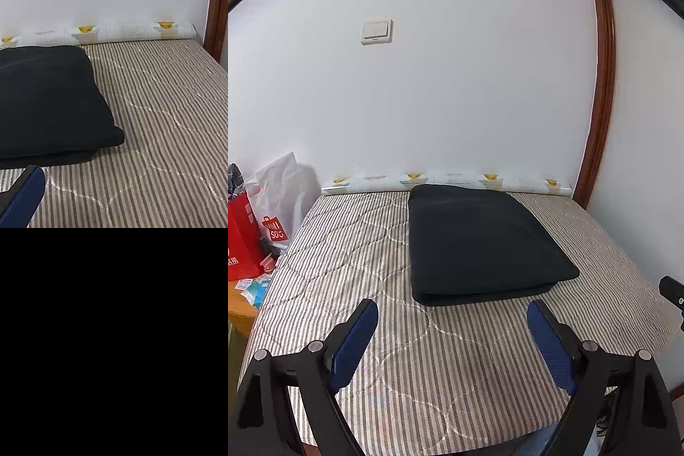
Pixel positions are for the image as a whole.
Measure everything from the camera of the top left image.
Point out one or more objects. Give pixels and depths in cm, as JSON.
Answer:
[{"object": "table", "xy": [193, 128], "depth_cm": 41.2}]

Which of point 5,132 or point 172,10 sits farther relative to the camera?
point 172,10

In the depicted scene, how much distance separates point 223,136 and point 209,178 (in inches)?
4.01

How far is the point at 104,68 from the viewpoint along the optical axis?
574 millimetres

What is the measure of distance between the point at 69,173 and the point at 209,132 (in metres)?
0.26

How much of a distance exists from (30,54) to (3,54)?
81 millimetres

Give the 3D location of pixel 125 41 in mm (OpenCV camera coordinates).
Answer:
(33, -220, 691)

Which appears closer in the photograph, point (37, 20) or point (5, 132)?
point (5, 132)

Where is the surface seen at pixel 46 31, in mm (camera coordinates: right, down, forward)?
(-213, -249, 672)

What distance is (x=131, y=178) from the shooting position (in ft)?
1.11

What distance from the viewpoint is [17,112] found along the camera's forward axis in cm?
36.5

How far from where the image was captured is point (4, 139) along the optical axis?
329 mm

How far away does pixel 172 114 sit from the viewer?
445 mm

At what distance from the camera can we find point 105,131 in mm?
342

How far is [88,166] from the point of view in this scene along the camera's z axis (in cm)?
35.8

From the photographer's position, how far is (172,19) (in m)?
0.72

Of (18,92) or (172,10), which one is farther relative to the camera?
(172,10)

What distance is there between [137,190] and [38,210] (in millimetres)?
144
